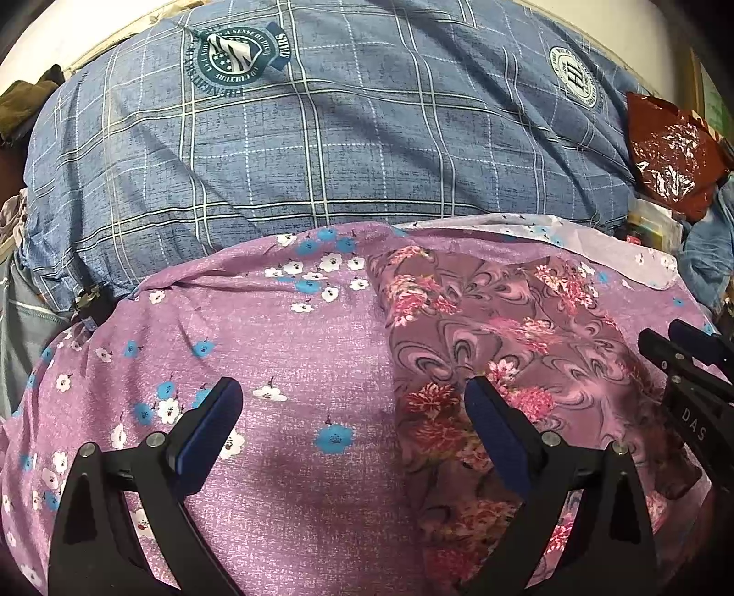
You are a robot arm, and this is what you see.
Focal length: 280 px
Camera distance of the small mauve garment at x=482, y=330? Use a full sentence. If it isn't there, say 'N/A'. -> The small mauve garment at x=482, y=330 sits 7 in from the camera.
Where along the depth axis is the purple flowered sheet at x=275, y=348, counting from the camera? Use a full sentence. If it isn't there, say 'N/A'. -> In camera coordinates, the purple flowered sheet at x=275, y=348 has a depth of 9 in.
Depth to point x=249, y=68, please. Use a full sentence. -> From the viewpoint of this photo, point x=249, y=68 is 9 in away.
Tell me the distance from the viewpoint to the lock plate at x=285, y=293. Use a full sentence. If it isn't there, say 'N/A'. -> N/A
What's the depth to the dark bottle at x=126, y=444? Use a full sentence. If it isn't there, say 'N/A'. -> N/A
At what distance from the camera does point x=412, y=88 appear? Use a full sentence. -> The range from the camera to point x=412, y=88 is 10 in.
